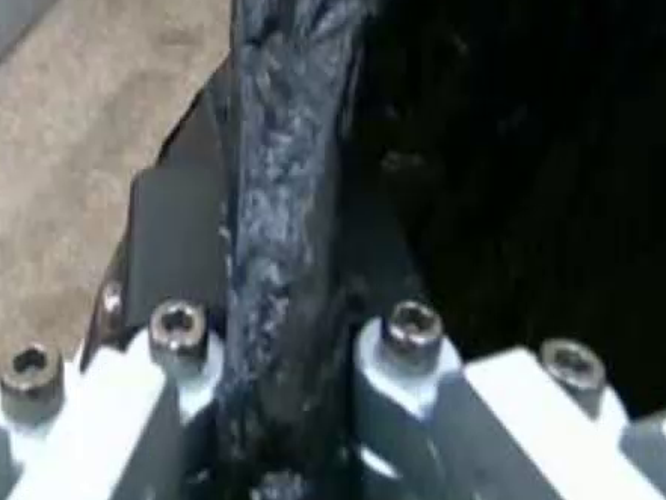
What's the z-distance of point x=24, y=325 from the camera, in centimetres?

around 56.8 cm

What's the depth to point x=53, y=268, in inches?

around 23.9 in

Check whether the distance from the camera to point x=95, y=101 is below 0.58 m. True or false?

false

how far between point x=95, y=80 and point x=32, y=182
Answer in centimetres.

around 13.6 cm

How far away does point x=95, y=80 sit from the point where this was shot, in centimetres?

around 75.4 cm

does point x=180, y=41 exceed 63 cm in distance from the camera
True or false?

true

